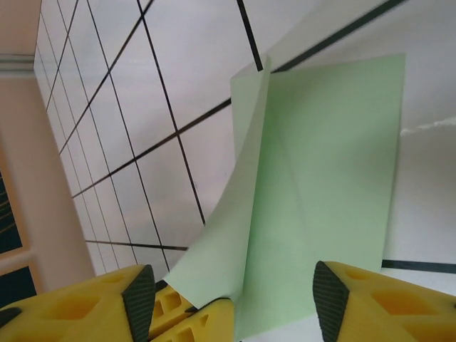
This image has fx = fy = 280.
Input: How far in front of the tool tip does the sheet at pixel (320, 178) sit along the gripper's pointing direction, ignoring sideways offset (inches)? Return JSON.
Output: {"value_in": 2.2}
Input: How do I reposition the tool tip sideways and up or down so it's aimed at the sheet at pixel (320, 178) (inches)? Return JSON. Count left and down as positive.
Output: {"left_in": -1.7, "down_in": -0.3}
